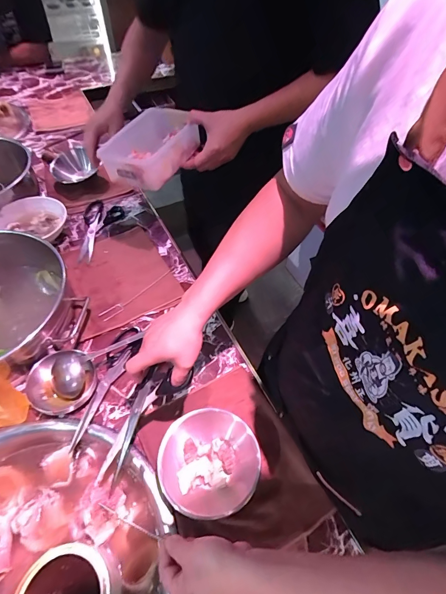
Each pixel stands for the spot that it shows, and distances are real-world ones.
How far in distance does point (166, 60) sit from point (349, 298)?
1.701m

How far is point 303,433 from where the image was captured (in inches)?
16.82

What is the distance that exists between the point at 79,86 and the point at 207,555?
6.008 feet

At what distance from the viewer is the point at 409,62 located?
22.9 cm

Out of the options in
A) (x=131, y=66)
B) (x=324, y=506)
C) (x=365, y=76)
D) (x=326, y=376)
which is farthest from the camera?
(x=131, y=66)

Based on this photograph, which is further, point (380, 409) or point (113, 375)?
point (113, 375)

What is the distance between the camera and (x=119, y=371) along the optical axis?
24.66 inches

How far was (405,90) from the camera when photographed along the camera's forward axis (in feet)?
0.767

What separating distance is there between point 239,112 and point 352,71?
41.7 cm

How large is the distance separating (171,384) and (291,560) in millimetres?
258

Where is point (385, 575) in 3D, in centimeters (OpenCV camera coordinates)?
(15.2, 26.1, 31.1)

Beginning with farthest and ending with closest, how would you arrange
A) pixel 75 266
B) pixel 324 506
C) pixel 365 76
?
pixel 75 266, pixel 324 506, pixel 365 76

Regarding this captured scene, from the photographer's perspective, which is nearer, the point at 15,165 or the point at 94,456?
the point at 94,456

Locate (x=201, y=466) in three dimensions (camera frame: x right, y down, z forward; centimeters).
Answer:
(-3.3, 26.8, 52.4)

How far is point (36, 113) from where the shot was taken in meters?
1.289

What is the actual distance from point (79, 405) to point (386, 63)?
62.0 centimetres

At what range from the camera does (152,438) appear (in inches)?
22.29

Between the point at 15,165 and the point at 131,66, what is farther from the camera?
the point at 15,165

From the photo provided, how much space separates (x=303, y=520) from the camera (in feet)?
1.623

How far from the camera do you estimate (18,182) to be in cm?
85.9

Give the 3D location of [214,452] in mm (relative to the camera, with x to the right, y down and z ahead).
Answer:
(-13, 252, 538)

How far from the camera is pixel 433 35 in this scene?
0.709ft

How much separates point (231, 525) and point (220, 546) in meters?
0.119
